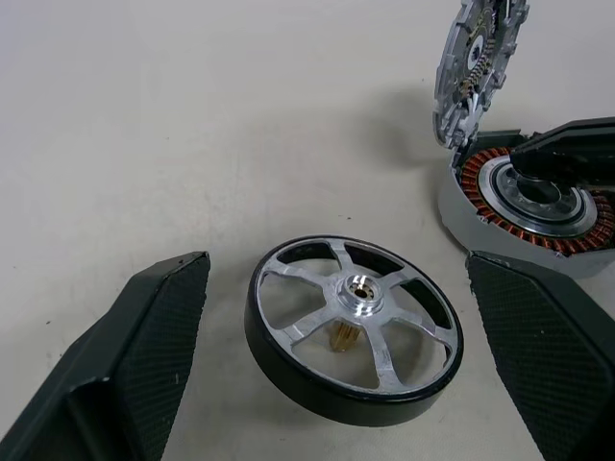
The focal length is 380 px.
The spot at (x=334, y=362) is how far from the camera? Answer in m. 0.153 m
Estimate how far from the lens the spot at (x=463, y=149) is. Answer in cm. 21.2 cm
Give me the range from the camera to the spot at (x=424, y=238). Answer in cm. 20.1 cm
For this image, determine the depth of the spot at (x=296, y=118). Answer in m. 0.256 m
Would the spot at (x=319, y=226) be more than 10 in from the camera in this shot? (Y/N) N
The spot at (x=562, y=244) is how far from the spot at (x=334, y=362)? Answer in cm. 12.0 cm
